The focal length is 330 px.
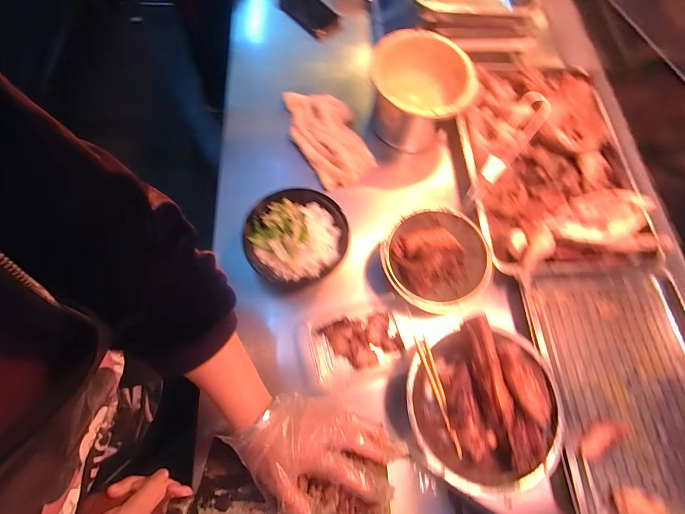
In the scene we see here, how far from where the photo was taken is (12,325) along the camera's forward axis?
0.156 meters

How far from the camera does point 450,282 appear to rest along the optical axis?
560mm

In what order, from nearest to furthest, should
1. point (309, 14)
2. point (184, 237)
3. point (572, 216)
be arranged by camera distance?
point (184, 237) → point (572, 216) → point (309, 14)

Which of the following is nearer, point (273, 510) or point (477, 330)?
point (273, 510)

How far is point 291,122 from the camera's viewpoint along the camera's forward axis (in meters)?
0.671

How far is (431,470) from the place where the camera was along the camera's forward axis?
41.0cm

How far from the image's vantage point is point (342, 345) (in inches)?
20.71

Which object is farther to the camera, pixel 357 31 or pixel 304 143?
pixel 357 31

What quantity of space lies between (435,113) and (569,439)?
1.839 ft

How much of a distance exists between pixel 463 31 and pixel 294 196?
1.749 feet

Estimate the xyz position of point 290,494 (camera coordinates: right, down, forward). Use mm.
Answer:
(-49, 222, 305)

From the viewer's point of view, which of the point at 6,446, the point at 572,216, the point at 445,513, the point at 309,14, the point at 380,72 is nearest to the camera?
the point at 6,446

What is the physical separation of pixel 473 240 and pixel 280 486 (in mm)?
461

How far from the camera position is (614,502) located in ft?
1.511

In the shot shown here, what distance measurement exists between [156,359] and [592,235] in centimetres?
66.2

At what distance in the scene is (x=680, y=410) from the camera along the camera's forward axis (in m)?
0.517

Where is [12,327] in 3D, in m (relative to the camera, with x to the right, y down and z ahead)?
(-0.160, 0.034, 0.158)

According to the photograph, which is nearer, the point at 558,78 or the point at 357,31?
the point at 558,78

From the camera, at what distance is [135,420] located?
371 millimetres

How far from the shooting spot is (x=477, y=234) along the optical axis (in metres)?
0.569

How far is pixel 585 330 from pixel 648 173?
0.388m

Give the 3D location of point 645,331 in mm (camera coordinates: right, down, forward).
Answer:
(525, 130, 565)

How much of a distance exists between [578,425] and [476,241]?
31.8cm
